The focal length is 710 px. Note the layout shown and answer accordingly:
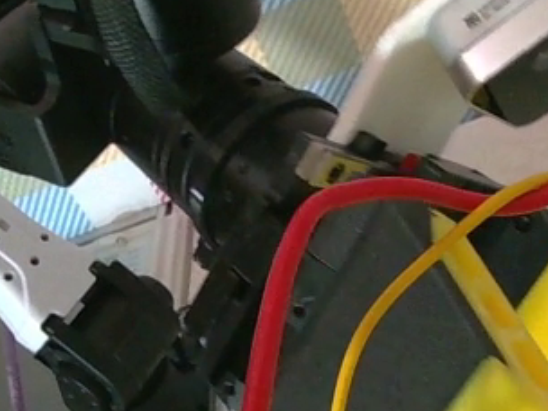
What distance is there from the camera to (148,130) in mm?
233

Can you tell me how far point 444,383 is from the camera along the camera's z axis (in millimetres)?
128

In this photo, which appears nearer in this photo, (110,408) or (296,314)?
(296,314)

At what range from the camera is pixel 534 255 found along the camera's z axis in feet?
0.709

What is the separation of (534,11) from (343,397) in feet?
0.318

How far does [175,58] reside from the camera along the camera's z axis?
0.673 ft

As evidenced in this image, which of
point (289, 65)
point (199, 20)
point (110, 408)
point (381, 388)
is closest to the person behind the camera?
point (381, 388)

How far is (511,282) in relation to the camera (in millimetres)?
219

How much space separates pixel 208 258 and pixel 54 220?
0.623 metres

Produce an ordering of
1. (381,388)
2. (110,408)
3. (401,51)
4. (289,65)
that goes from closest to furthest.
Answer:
(381,388) < (401,51) < (110,408) < (289,65)

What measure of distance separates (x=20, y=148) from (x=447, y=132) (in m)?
0.153

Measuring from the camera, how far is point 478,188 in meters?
0.201

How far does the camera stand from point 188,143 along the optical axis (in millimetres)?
222

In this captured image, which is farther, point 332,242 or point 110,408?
point 110,408

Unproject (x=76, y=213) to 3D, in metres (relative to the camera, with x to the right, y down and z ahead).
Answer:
(-0.226, 0.009, 0.798)

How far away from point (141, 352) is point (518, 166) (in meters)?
0.361

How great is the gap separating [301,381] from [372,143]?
0.225 feet

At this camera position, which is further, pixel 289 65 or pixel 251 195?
pixel 289 65

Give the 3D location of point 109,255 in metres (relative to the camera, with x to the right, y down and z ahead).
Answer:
(-0.178, 0.053, 0.753)

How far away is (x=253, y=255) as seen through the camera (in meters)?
0.172

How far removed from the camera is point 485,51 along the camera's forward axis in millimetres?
169

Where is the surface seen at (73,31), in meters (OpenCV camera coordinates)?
(-0.064, -0.055, 0.221)
